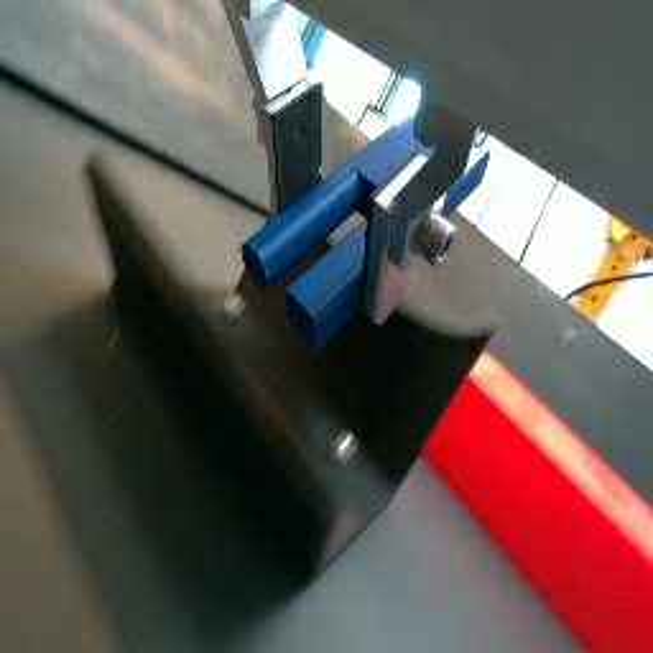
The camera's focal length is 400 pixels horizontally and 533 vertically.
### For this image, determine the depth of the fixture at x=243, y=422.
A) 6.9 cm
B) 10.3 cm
B)

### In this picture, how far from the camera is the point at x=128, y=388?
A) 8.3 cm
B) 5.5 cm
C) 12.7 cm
C)

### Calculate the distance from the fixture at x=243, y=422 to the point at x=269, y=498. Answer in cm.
2.2 cm

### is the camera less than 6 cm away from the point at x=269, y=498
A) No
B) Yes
A)

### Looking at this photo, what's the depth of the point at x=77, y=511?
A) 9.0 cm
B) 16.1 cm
A)

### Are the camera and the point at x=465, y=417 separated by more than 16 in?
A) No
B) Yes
A)

